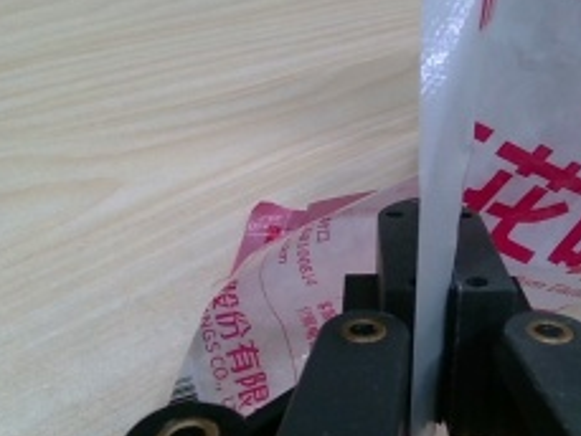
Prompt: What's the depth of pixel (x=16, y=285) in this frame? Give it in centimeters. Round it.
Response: The distance between the lens and pixel (x=16, y=285) is 19 cm.

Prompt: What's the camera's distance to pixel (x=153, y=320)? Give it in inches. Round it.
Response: The z-distance from the camera to pixel (x=153, y=320) is 7 in.

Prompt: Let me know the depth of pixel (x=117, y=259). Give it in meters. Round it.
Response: The camera sees pixel (x=117, y=259) at a depth of 0.20 m.

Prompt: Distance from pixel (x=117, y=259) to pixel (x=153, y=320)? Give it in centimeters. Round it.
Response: The distance of pixel (x=153, y=320) from pixel (x=117, y=259) is about 3 cm.

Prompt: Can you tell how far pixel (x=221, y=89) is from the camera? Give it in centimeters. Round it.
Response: The range from the camera to pixel (x=221, y=89) is 28 cm.

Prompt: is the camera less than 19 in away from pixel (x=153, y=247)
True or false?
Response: true

